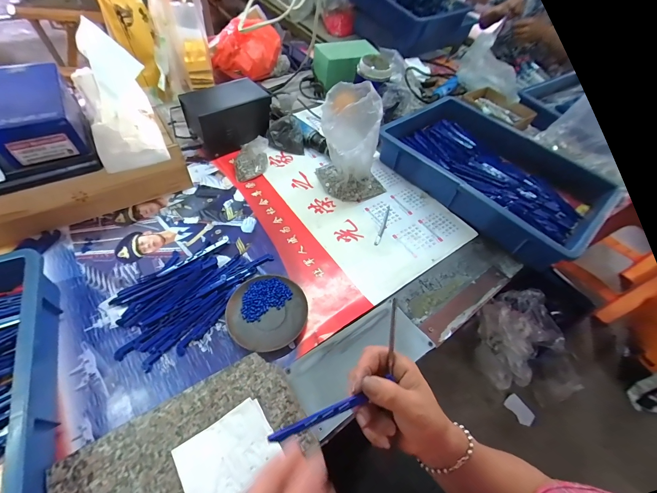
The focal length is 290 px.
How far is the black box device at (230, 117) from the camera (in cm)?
62.7
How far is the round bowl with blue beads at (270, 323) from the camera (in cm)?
42.3
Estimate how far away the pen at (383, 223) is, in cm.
55.6
